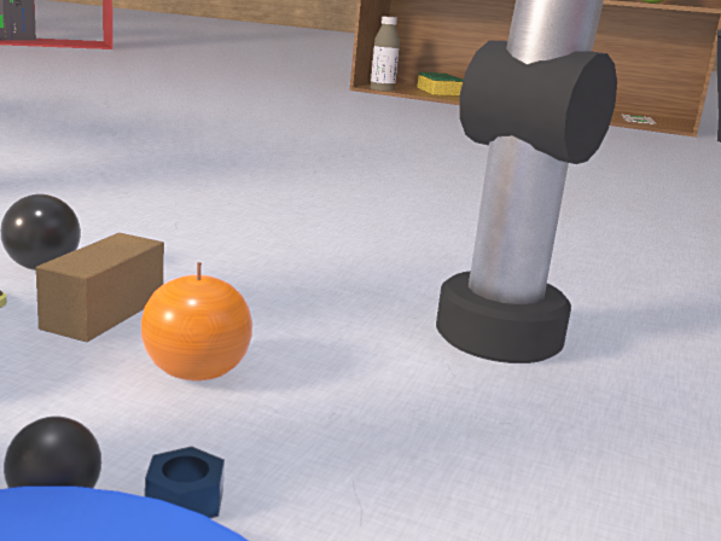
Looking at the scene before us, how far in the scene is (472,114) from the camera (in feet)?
1.67

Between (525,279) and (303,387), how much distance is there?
159mm

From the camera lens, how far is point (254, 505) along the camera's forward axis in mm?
363

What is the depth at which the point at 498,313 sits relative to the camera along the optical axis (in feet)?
1.70

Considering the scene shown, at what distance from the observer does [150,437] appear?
0.41 meters

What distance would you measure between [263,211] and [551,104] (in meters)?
0.39

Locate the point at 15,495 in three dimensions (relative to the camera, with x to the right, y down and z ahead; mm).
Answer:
(-136, 89, 316)

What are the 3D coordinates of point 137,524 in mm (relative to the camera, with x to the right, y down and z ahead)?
(-86, 98, 314)

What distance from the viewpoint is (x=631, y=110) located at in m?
1.69

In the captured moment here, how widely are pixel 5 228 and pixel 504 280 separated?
0.35 m

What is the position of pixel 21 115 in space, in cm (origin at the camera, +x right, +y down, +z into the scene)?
(-48.9, -22.4, 116.4)

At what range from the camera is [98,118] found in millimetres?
1188

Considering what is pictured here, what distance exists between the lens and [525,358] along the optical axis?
0.53 meters

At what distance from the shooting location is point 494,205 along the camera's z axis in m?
0.52

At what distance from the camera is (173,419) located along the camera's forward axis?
424 millimetres
